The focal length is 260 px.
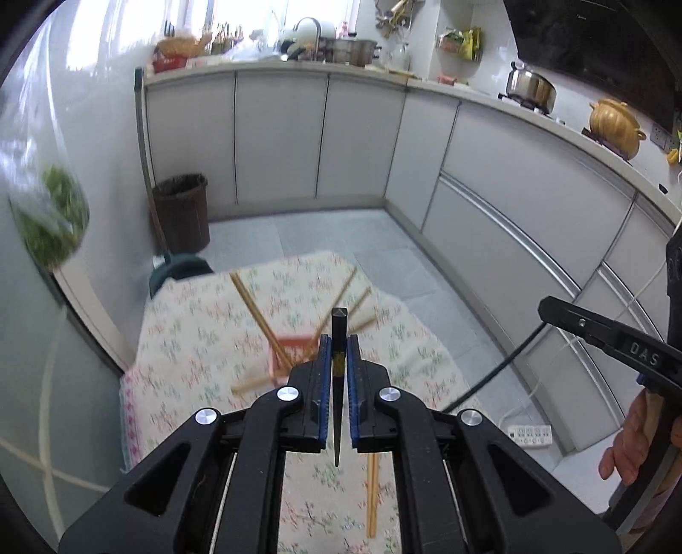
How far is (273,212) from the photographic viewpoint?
1314 millimetres

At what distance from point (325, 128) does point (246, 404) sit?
116.0cm

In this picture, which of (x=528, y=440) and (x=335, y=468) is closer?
(x=335, y=468)

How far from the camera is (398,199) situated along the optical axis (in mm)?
1348

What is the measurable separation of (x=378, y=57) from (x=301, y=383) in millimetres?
1654

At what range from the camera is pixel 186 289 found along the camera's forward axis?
0.536 m

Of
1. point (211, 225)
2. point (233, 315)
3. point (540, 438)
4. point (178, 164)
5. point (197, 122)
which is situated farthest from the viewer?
point (211, 225)

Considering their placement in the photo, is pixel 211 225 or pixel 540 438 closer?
pixel 540 438

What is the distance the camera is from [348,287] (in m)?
0.606

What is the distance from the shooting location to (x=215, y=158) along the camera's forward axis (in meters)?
1.003

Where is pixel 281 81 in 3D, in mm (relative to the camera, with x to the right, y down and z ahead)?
(-254, -839, 864)

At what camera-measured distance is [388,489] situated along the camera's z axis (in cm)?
29.9

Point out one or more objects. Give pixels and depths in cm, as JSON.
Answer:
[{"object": "red holder", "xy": [294, 353], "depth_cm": 39.4}]

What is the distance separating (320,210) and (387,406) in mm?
1412

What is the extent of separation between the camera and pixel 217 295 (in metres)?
0.530

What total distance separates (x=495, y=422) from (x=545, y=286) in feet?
1.489

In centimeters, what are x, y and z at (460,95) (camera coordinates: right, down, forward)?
(45.5, -69.8, 74.3)

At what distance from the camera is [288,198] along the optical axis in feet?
4.239
